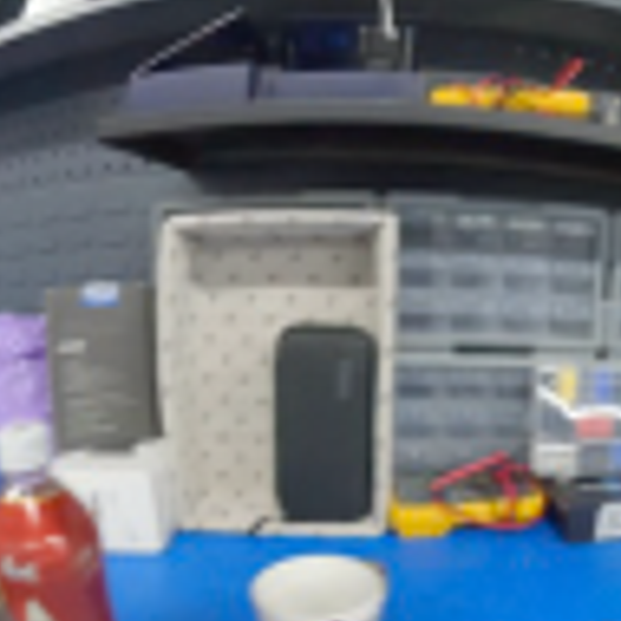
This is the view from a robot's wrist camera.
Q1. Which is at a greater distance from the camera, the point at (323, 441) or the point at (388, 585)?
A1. the point at (323, 441)

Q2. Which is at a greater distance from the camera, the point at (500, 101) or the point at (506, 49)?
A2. the point at (506, 49)

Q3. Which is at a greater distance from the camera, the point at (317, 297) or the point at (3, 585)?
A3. the point at (317, 297)

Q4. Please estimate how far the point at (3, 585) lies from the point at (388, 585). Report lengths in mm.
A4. 374 mm

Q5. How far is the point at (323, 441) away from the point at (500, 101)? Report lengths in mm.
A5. 414 mm

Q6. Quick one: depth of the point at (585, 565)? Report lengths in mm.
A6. 490 mm

